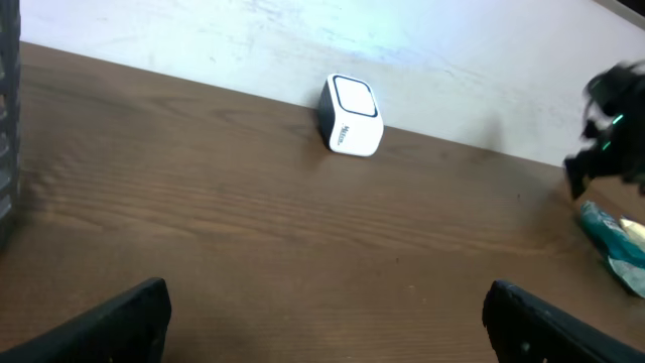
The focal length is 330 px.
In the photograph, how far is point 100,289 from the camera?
8.98 inches

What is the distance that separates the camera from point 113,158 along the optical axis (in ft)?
1.088

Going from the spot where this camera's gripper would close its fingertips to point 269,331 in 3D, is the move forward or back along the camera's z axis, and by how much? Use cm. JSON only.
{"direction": "forward", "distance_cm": 15.5}

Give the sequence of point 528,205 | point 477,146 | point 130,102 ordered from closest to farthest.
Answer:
point 130,102
point 528,205
point 477,146

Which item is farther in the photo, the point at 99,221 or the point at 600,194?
the point at 600,194

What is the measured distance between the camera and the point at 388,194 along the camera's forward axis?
474 mm

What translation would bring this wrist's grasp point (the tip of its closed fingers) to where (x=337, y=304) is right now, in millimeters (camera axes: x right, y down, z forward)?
(12, 76, 198)

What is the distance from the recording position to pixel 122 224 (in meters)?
0.276

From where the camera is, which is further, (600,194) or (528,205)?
(600,194)

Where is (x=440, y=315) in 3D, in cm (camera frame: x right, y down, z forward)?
(11.6, 13.3, 32.7)

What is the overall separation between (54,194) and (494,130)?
79.6cm

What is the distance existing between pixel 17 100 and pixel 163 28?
353 millimetres

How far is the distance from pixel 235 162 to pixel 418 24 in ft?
1.328

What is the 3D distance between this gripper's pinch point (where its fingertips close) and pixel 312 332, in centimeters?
19.0

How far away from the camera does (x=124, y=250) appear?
0.257 meters

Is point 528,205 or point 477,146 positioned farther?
point 477,146

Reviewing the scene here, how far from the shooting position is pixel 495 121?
73.8 cm

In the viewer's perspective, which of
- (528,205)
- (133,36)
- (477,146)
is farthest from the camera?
(477,146)

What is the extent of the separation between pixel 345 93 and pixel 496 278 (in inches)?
13.24

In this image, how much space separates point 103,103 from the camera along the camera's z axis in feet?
1.309

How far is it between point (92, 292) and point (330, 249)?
20.5 cm

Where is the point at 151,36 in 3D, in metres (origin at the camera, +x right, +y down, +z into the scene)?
(-0.256, -0.215, 0.479)

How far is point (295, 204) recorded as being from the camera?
381 millimetres

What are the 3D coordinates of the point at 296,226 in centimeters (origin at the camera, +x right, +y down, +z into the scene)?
(-3.0, 4.7, 35.3)

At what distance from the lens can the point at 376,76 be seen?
605 millimetres

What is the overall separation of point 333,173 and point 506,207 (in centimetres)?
34.2

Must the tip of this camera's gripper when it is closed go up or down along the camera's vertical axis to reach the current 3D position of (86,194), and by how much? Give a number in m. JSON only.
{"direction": "up", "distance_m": 0.023}
